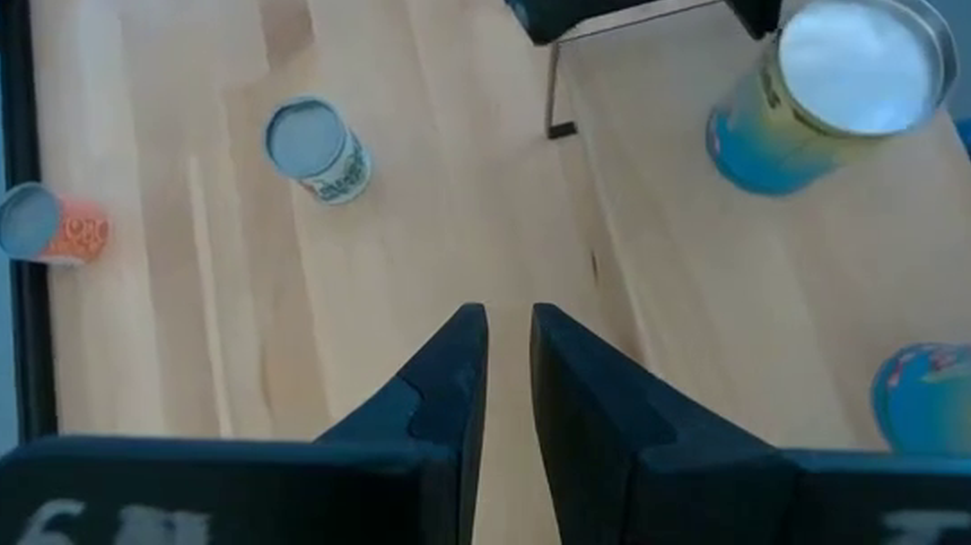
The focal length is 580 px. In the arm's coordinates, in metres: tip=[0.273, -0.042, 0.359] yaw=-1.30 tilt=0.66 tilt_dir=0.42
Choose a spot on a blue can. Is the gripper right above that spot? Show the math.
Blue can: at (946, 384)
Going straight down, the gripper lands at: (521, 390)
Gap right in the picture ≈ 0.186 m
Gap up in the picture ≈ -0.006 m
Picture right, in the arm's axes = (cos(yaw), sin(yaw)) = (cos(-1.30), sin(-1.30)) = (0.267, -0.964)
Picture up, in the arm's axes = (-sin(yaw), cos(yaw)) = (0.964, 0.267)
Move = gap right × picture right + gap up × picture up = 0.186 × (0.267, -0.964) + (-0.006) × (0.964, 0.267) = (0.044, -0.181) m
New position = tip + move = (0.273, -0.042) + (0.044, -0.181) = (0.317, -0.223) m
Length of the move = √(0.044² + (-0.181)²) = 0.186 m
Lined up (within 0.02 m)? 0.186 ≥ 0.02, so no
